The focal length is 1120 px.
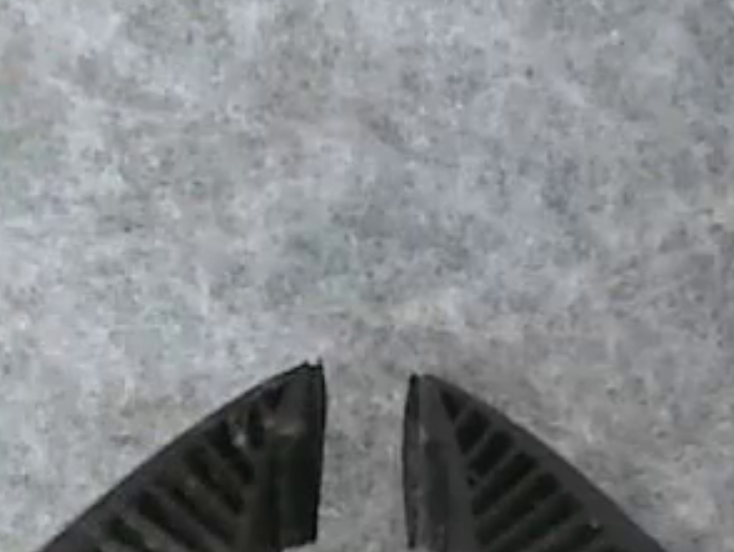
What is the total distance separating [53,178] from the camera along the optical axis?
0.140m

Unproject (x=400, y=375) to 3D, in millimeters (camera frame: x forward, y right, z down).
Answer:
(139, 4, 12)

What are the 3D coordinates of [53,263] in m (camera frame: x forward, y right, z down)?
(0.139, -0.038, -0.002)

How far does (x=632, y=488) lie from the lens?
0.139 metres

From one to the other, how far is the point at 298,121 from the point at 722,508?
7.2 cm

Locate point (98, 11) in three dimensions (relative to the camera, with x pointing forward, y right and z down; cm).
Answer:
(14.1, -3.3, -3.3)

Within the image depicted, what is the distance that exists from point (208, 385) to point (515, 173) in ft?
0.151

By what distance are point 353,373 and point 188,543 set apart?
40mm

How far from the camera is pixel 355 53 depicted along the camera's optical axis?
141mm

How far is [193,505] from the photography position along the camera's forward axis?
108 millimetres

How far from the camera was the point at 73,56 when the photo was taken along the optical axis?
141mm

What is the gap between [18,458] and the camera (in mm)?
138

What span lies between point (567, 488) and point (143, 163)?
2.59 inches

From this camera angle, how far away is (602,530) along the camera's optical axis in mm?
104

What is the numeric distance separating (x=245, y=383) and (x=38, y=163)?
37 millimetres

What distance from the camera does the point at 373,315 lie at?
0.457 ft

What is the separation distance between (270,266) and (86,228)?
0.074 feet

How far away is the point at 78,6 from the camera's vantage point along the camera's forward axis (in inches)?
5.55
